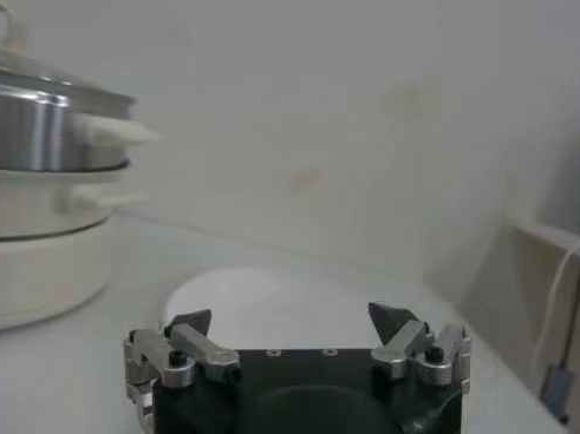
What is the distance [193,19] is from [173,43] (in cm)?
5.4

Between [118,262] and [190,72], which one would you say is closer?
[118,262]

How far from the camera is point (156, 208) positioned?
2.416 feet

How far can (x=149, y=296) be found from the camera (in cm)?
45.8

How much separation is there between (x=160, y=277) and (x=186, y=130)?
313 mm

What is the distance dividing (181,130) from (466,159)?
0.525 metres

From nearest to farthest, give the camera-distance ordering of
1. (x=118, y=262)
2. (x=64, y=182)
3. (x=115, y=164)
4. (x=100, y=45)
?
(x=64, y=182) < (x=115, y=164) < (x=118, y=262) < (x=100, y=45)

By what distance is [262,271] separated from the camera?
547 millimetres

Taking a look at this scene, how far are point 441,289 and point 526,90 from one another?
0.392 metres

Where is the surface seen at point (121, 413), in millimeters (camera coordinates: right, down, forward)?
(-126, 146, 280)

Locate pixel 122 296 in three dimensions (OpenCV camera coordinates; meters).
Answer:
(-0.196, 0.093, 0.443)

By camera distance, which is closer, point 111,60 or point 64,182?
point 64,182

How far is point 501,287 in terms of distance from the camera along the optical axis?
77.4 centimetres

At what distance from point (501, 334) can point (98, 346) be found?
756 mm

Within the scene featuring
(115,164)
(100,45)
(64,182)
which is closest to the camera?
(64,182)

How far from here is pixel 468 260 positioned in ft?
2.502

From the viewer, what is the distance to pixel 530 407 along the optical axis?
40.8 cm

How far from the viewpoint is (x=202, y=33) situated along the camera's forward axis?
0.686m

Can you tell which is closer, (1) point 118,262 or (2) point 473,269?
(1) point 118,262

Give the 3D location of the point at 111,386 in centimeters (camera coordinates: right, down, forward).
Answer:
(-14.4, 13.7, 30.4)

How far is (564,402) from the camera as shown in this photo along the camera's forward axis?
0.578 meters

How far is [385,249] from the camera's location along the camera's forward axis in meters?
0.756

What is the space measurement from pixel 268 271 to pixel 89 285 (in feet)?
0.783
